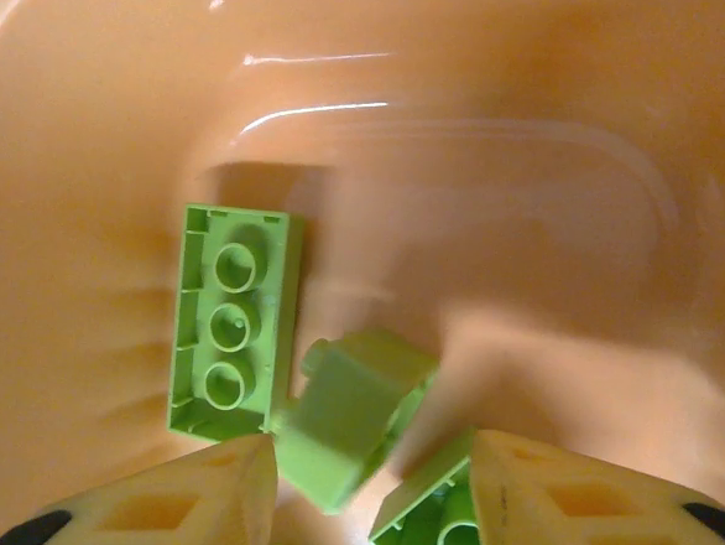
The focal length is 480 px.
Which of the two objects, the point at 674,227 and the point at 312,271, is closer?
the point at 674,227

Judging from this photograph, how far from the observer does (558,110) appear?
111mm

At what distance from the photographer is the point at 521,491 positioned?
6.6 centimetres

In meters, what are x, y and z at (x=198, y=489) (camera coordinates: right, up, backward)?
(-0.024, -0.032, -0.070)

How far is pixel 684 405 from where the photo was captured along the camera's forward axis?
0.359 feet

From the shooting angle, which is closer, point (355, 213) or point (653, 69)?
point (653, 69)

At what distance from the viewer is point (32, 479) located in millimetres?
101

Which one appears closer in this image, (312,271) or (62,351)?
(62,351)

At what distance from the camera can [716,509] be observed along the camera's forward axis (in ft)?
0.200

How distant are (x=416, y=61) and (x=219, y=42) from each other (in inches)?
1.74

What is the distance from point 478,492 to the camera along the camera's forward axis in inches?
3.45

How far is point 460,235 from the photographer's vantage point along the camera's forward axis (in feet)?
0.395

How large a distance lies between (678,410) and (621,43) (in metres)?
0.082

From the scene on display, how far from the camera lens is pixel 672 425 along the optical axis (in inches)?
4.34

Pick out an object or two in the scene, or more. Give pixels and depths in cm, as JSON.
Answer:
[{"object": "orange bin", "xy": [562, 122], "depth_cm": 11.1}, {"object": "blurred green brick", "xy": [345, 411], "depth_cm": 9.9}]

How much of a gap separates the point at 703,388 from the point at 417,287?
0.069 m

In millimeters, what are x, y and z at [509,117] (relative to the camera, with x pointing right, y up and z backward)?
(35, 37, -114)

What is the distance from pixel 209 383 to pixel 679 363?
11.4 cm
